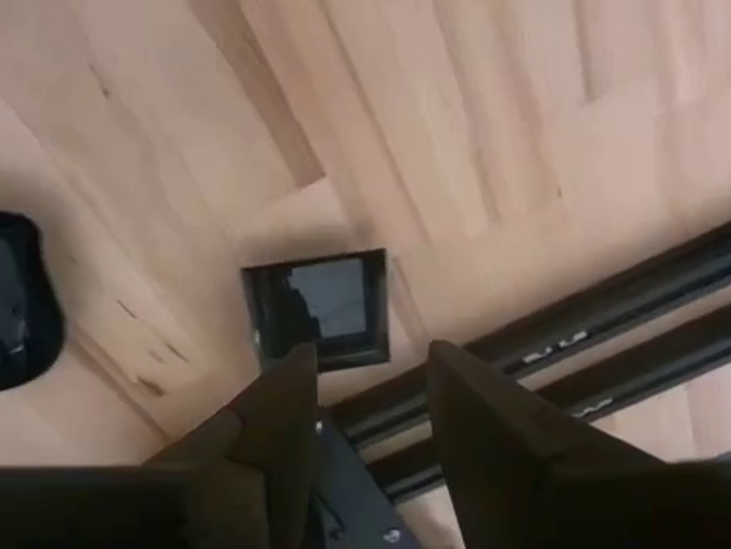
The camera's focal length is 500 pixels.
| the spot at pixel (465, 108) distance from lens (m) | 0.204 |
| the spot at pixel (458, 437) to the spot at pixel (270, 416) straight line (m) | 0.037 |
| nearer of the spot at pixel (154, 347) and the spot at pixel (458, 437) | spot at pixel (458, 437) |
